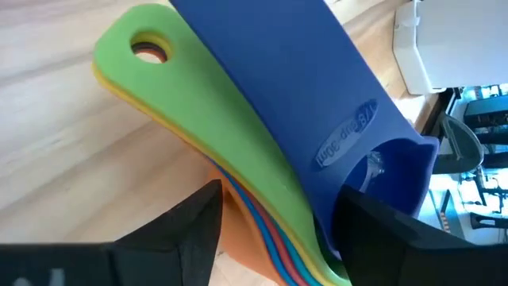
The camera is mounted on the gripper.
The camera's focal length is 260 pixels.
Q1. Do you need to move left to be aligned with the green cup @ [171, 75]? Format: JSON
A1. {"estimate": true}

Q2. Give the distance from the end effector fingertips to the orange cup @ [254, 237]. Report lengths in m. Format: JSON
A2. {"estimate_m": 0.023}

